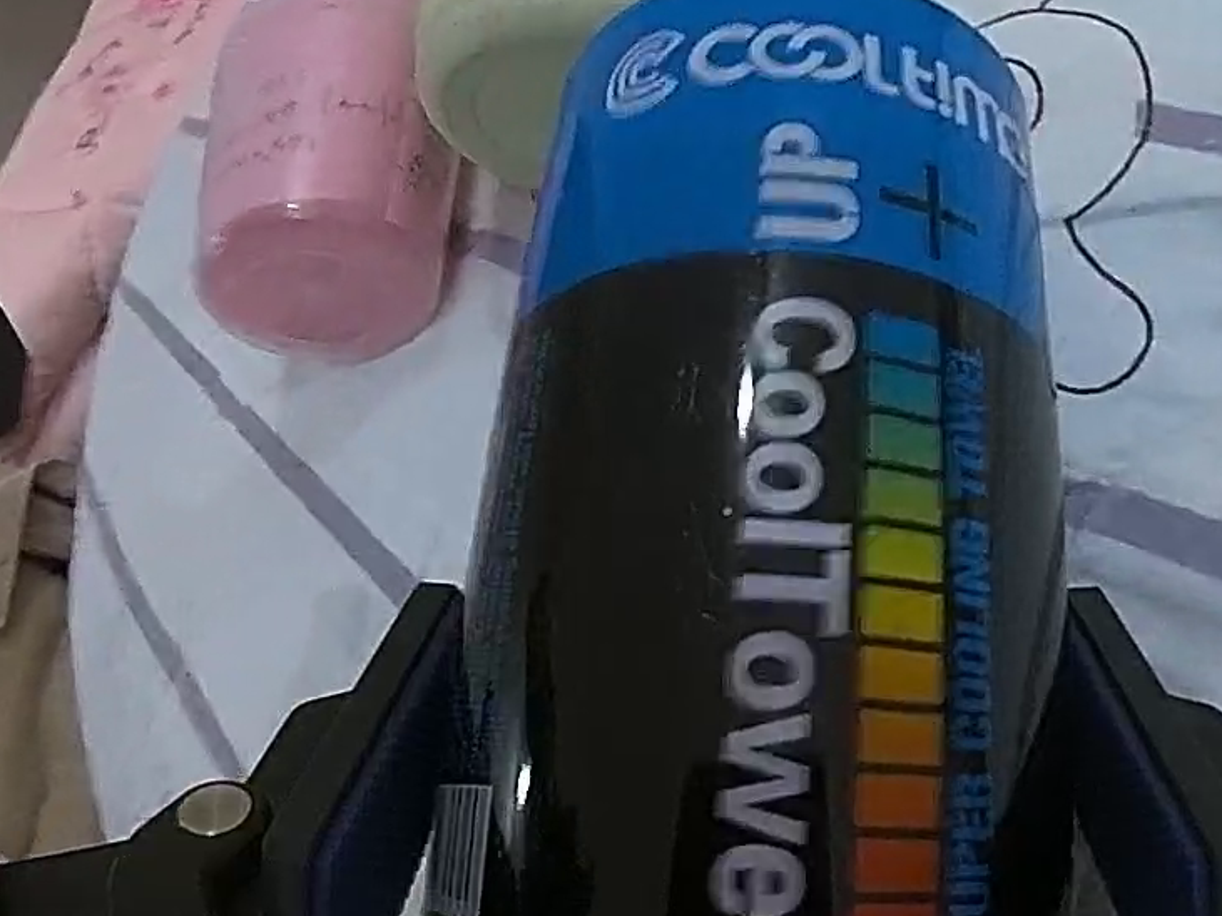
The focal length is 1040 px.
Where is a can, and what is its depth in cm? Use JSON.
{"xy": [758, 788], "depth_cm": 7.6}
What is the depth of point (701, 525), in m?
0.085
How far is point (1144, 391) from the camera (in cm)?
13.2
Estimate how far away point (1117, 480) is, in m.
0.128
